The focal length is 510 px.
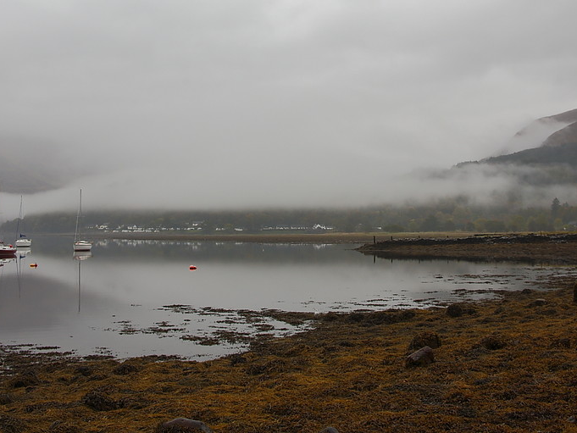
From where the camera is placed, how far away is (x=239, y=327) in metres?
22.3

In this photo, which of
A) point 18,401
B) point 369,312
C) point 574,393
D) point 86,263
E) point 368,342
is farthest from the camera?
point 86,263

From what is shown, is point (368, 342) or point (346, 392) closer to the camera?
point (346, 392)

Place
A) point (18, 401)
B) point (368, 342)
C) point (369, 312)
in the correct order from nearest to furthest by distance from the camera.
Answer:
1. point (18, 401)
2. point (368, 342)
3. point (369, 312)

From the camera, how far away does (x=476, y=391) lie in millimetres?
9584

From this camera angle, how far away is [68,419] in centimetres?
968

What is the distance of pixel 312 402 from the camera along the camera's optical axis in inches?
386

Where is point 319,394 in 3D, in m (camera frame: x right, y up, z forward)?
(0.62, -3.62, 10.33)

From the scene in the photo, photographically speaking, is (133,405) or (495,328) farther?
(495,328)

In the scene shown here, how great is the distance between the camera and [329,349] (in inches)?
620

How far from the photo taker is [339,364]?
1328 centimetres

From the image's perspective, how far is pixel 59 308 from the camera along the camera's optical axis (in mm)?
29052

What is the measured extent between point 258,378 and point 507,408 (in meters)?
5.96

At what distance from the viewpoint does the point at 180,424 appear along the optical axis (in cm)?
821

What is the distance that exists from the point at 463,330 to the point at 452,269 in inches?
1454

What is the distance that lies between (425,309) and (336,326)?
18.1 ft

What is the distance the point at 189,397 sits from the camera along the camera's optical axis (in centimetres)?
1080

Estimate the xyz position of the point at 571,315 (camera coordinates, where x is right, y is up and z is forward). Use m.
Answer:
(10.21, -3.58, 18.23)

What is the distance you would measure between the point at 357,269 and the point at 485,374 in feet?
151

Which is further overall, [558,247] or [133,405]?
[558,247]

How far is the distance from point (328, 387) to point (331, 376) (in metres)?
1.21

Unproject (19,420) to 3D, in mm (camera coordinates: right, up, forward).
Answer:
(-5023, -3826, 9579)

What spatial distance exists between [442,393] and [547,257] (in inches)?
2425
